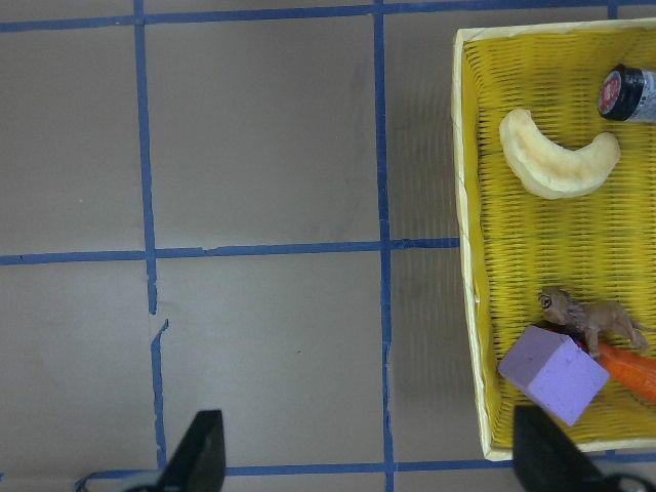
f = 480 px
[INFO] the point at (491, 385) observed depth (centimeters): 45
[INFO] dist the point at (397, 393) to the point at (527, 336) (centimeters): 14
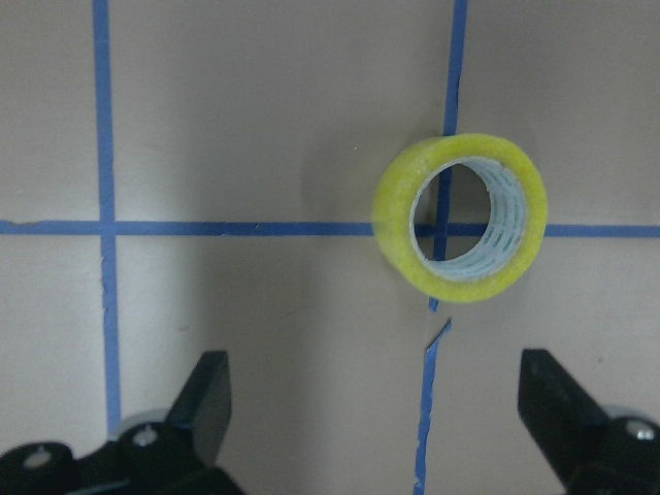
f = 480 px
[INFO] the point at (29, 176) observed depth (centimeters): 32
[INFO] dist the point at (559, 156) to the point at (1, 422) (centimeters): 45
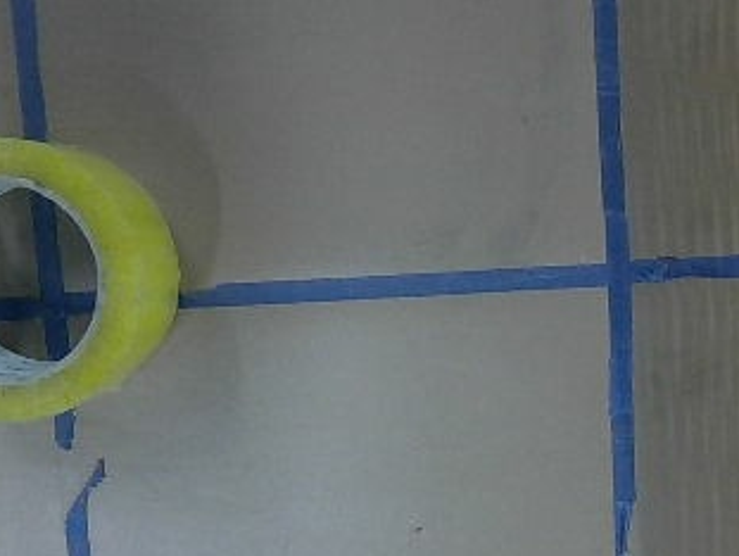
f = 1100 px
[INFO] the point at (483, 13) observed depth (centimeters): 47
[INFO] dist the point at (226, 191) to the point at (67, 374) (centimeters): 10
